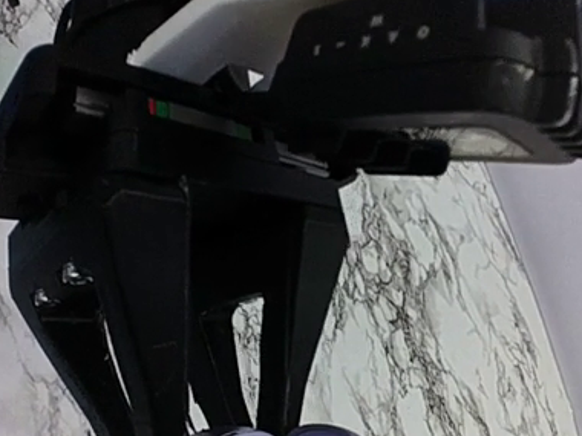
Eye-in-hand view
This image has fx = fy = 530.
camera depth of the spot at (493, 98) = 6.2 centimetres
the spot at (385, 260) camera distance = 53.1 centimetres
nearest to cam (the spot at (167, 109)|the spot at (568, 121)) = the spot at (568, 121)
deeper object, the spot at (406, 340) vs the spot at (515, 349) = the spot at (515, 349)
